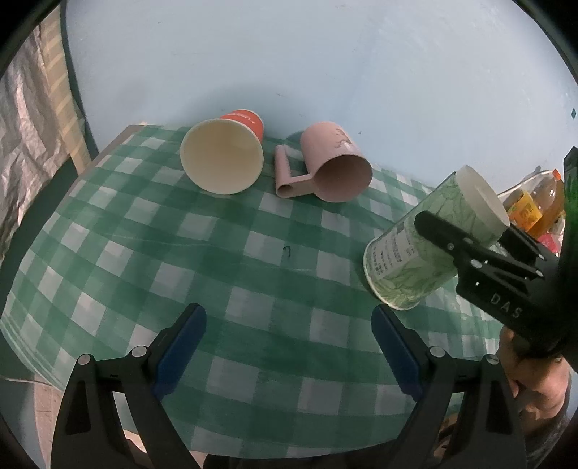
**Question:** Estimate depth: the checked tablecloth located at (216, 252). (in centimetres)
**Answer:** 19.2 cm

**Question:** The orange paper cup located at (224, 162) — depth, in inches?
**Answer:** 8.6 in

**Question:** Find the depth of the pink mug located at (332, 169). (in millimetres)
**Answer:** 262 mm

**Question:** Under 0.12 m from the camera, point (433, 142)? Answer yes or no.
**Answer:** no

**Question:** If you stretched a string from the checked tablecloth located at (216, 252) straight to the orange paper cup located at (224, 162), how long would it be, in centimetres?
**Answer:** 9.7 cm

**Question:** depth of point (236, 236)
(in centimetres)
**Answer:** 20.7 cm

